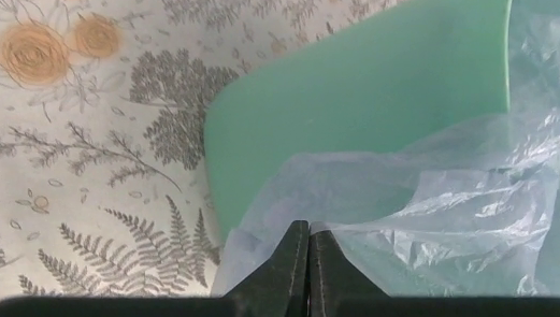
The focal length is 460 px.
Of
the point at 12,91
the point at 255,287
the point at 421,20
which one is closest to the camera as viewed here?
the point at 255,287

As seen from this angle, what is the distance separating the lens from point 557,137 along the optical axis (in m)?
0.147

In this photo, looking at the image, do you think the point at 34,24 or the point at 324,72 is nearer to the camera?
the point at 324,72

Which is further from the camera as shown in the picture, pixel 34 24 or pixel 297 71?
pixel 34 24

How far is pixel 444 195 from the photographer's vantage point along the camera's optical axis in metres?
0.140

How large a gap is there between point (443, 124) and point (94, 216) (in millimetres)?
245

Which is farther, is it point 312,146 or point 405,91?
point 312,146

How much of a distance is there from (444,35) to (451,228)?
0.071 m

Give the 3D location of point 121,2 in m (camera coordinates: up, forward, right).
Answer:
(0.109, 0.335, -0.110)

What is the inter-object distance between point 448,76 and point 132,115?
240 millimetres

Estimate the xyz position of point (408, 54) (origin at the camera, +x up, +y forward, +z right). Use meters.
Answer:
(0.041, 0.179, 0.051)

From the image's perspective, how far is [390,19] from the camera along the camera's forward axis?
0.199 m

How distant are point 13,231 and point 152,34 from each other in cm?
16.0

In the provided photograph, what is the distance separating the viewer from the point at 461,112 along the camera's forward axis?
15.7 cm

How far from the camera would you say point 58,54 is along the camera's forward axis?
1.021 feet

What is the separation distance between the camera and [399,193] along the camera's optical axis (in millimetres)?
156

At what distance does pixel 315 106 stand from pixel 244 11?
0.192 meters

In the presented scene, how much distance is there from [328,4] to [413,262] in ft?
1.159

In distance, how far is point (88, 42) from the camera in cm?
32.1

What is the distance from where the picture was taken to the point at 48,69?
308mm

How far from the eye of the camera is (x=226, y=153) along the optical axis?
12.58 inches

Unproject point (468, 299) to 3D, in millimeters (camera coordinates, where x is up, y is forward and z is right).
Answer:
(-10, 33, 14)

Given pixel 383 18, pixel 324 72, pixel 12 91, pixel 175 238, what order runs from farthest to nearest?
pixel 175 238 → pixel 12 91 → pixel 324 72 → pixel 383 18
